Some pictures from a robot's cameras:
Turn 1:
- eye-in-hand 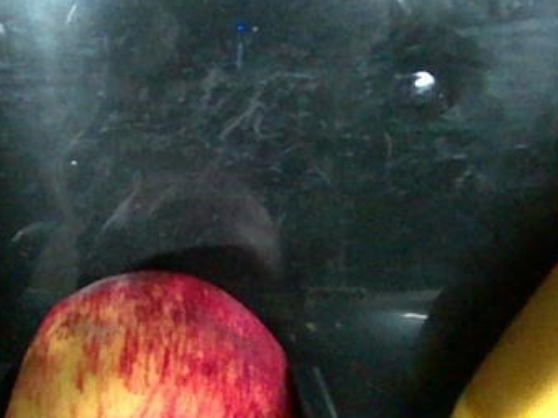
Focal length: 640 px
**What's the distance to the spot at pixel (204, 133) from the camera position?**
15.8 cm

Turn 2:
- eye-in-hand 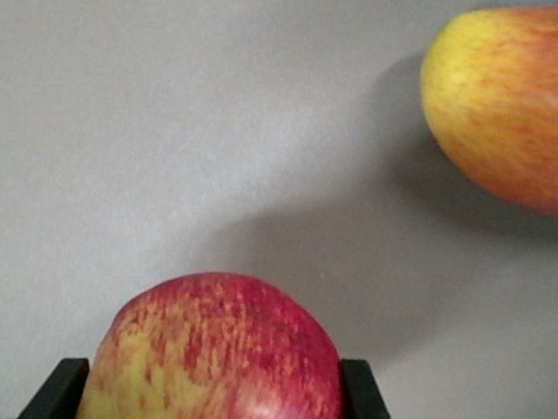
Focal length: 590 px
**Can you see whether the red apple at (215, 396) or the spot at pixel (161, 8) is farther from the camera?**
the spot at pixel (161, 8)

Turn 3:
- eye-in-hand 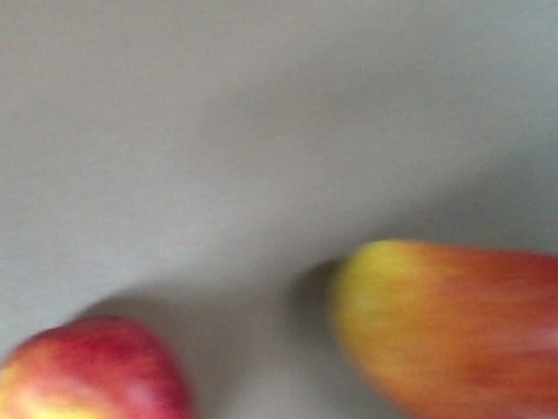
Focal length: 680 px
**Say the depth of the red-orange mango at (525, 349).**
20.9 cm

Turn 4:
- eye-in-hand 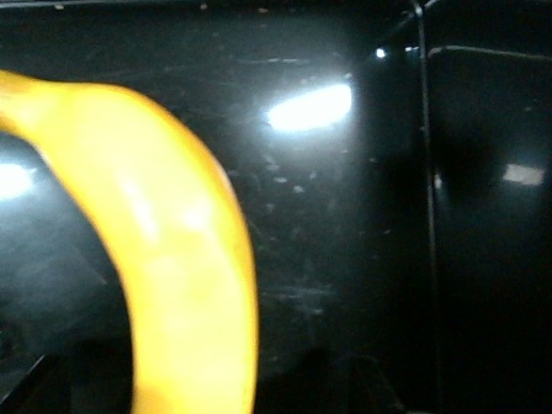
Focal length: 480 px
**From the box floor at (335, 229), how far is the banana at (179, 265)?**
6.6 cm

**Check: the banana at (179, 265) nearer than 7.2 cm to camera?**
nope

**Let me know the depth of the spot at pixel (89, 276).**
15.0 cm

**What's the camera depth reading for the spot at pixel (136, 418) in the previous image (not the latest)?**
20.4 cm

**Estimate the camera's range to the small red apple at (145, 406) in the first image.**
11.7 cm

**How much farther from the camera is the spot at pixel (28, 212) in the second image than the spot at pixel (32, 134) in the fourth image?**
10.8 cm

